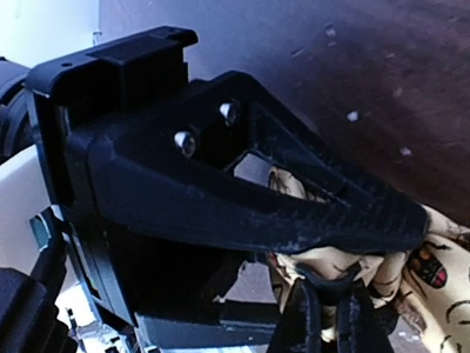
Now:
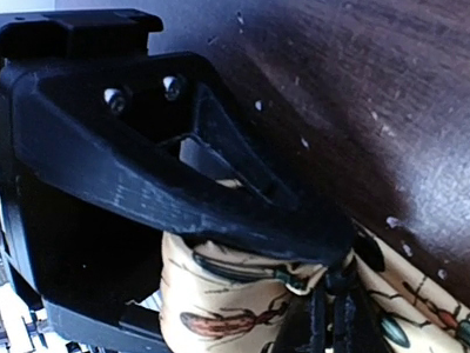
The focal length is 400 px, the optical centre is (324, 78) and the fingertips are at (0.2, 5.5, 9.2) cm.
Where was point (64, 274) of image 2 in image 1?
[151, 288]
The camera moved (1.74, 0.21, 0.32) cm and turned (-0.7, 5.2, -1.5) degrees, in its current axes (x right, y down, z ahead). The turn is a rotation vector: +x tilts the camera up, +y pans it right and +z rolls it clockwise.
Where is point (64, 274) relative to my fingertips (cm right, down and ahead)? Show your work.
In image 1: (151, 288)
Lens distortion: too large to triangulate
Estimated depth ≈ 9.3 cm
Right of the camera ≈ -7.9 cm
Down from the camera ≈ 5.9 cm
Offset = (right, down, depth) - fingertips = (-7.9, 5.9, 9.3) - (0.2, 5.5, 9.2) = (-8.1, 0.4, 0.1) cm
Between the fingers? no
